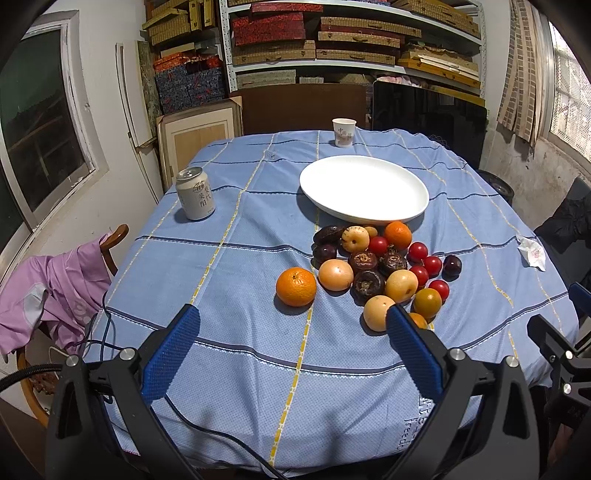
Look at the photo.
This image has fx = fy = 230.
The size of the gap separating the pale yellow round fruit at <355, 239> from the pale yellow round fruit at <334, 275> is 1.5 inches.
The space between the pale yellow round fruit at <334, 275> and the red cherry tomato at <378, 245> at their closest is 2.1 inches.
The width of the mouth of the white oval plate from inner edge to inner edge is 9.7 inches.
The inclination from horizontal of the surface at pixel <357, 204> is 2 degrees.
